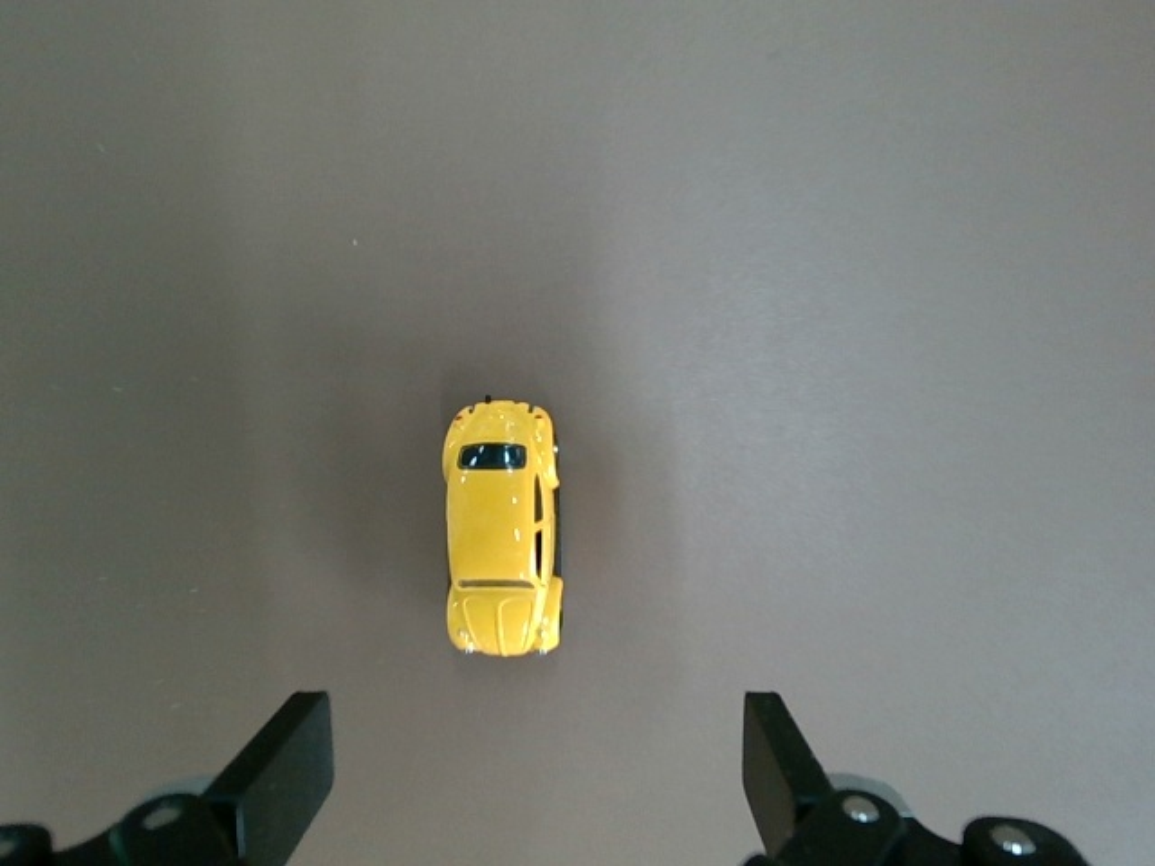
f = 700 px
* **width across the yellow beetle car at (498, 455):** 1.7in.
* **the yellow beetle car at (498, 455) major axis length:** 4.0in.
* **camera range to the yellow beetle car at (498, 455):** 10.4in.
